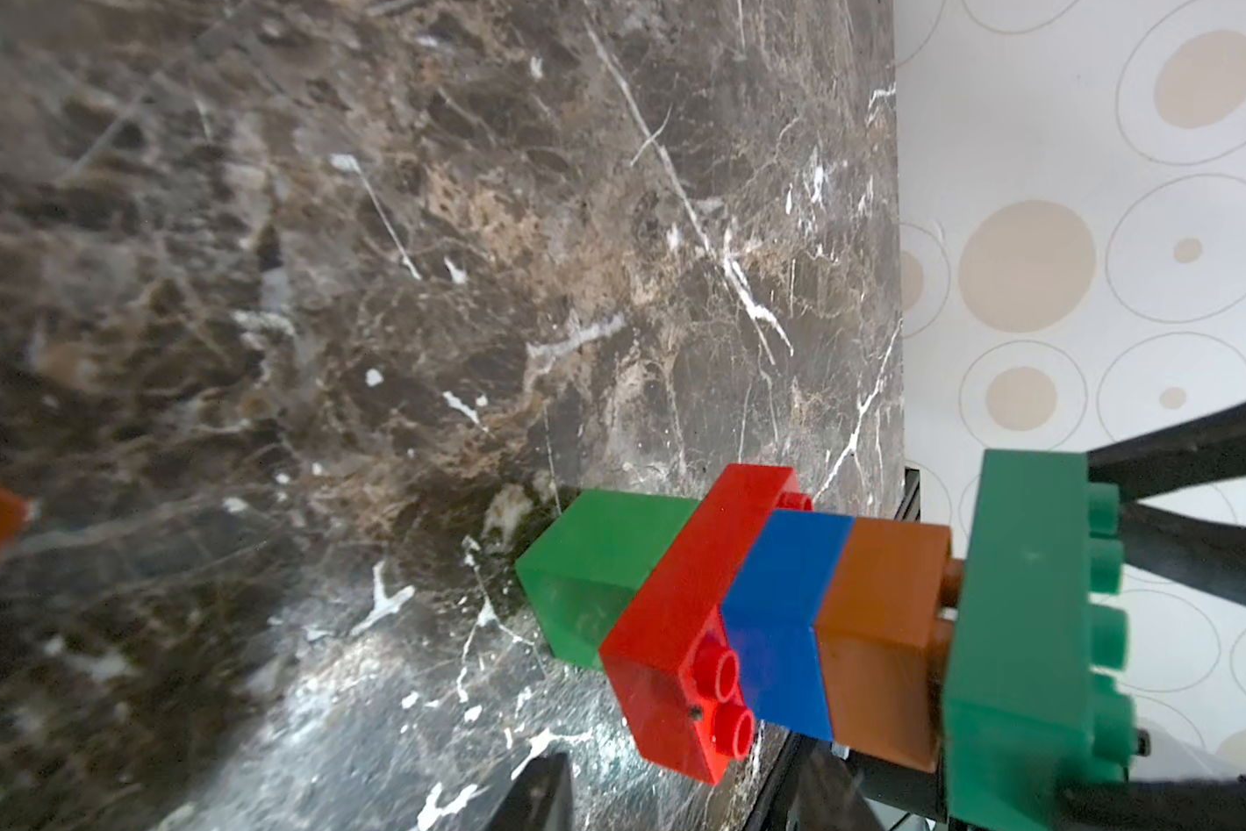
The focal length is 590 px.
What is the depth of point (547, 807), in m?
0.081
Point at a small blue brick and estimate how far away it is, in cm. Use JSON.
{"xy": [778, 593], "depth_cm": 11.5}
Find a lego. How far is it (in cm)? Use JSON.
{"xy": [585, 568], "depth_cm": 13.9}
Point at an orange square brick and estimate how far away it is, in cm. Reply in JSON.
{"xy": [884, 637], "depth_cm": 10.2}
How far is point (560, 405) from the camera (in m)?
0.160
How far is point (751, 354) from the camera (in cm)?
26.3
